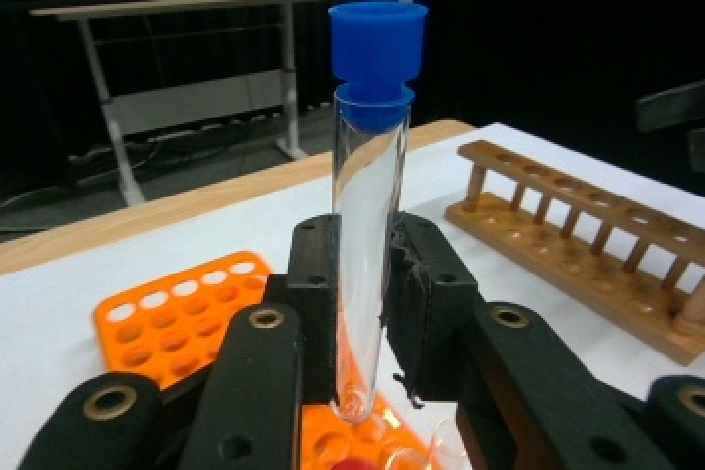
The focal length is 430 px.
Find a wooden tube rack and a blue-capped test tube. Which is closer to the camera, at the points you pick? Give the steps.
Wooden tube rack: pixel (672, 318), depth ≈ 32.9 cm
Blue-capped test tube: pixel (376, 26), depth ≈ 5.8 cm
Comparison: 5.8 < 32.9
Closer to the camera: blue-capped test tube
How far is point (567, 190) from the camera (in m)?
0.364
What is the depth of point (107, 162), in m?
2.021
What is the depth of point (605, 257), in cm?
39.0
